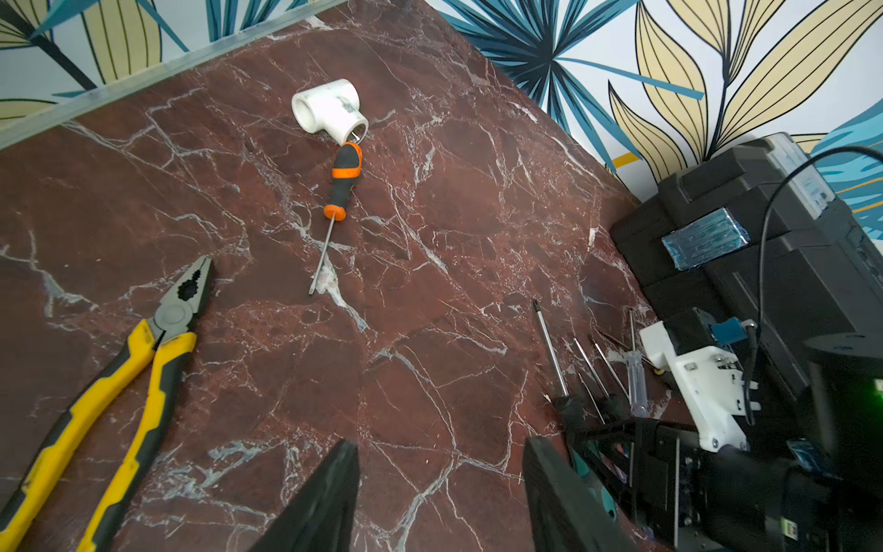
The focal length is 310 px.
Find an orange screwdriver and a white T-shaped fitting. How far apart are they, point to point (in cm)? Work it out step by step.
Orange screwdriver: at (347, 162), depth ≈ 30.2 cm
White T-shaped fitting: at (323, 106), depth ≈ 30.4 cm
Offset across the image ≈ 5.7 cm
Depth offset = 30.4 - 30.2 = 0.2 cm
Distance = sqrt(offset across the image^2 + depth offset^2) = sqrt(5.7^2 + 0.2^2) = 5.7 cm
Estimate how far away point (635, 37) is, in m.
0.440
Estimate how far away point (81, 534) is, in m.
0.170
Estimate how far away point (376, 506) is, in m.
0.232
